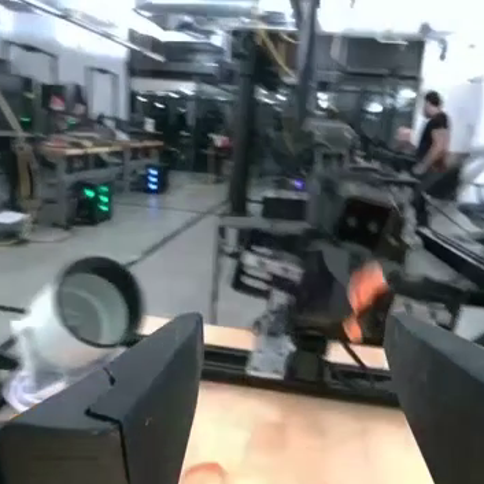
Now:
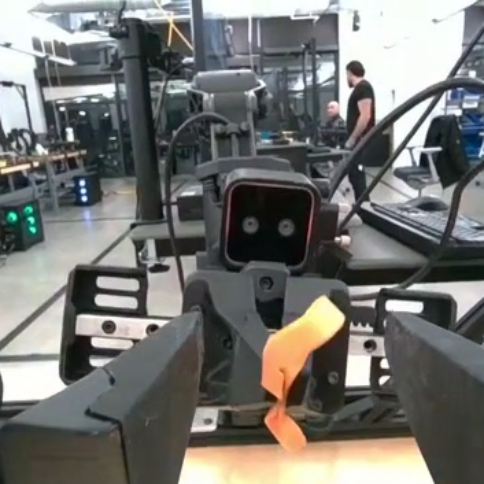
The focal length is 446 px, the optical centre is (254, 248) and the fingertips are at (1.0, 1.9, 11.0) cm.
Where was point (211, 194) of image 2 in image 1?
[327, 193]
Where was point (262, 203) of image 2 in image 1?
[361, 210]
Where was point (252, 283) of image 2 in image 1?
[348, 257]
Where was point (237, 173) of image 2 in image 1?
[348, 187]
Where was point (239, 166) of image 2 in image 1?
[347, 181]
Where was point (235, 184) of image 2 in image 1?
[348, 196]
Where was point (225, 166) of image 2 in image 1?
[334, 180]
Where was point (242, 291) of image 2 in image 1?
[342, 260]
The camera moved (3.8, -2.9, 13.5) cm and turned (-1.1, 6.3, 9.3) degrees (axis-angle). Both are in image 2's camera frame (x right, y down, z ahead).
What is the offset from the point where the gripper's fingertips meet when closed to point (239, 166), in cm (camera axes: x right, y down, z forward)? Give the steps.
In image 1: (347, 181)
Lens distortion: small
Corrected for the turn = (347, 181) rotated by (1.1, -6.3, -9.3) degrees = (285, 163)
Parallax in x = 285 - 239 = 46 px
Pixels from centre = 285 - 254 = 31 px
Depth = (focal length × move right - pixels from centre × move ahead) / parallax = (446 × 3.8 - 31 × 13.5) / 46 = (1694.8 - 418.5) / 46 = 1276.3 / 46 = 27.7 cm
Right of the camera = (x - centre x) × depth / focal length = (239 - 254) × 27.7 / 446 = -0.9 cm
Down from the camera = (y - centre y) × depth / focal length = (166 - 248) × 27.7 / 446 = -5.1 cm
Offset = (right, down, depth) - fingertips = (-0.9, -5.1, 27.7) - (1.0, 1.9, 11.0) = (-1.9, -7.0, 16.7) cm
Is that point where the fingertips would close? no
